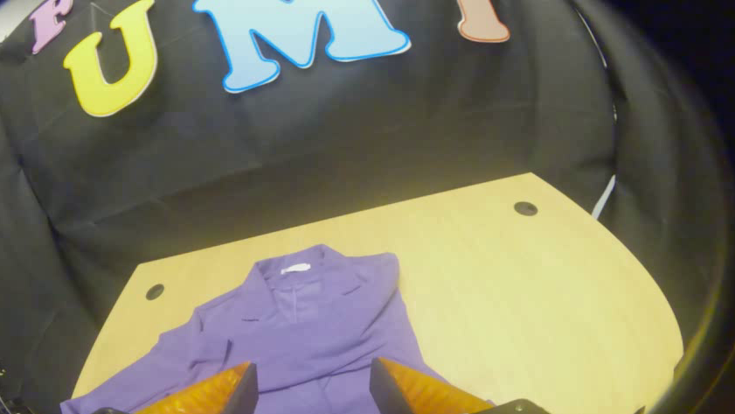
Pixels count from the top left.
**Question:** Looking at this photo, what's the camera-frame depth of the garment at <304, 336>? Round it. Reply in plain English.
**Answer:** The distance from the camera to the garment at <304, 336> is 34 centimetres.

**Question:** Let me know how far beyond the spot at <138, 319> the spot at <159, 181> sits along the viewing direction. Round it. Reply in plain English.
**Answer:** In this image, the spot at <159, 181> is behind the spot at <138, 319> by roughly 12 centimetres.

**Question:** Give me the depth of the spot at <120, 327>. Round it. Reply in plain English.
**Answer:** The range from the camera to the spot at <120, 327> is 40 centimetres.

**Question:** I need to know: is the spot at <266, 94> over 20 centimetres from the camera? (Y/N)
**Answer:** Y

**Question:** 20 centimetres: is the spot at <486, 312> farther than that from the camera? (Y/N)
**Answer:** Y

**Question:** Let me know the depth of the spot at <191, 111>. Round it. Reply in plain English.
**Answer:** Measured from the camera, the spot at <191, 111> is 47 centimetres away.

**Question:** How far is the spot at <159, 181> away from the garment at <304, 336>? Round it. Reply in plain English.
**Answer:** From the spot at <159, 181> to the garment at <304, 336> it is 52 centimetres.

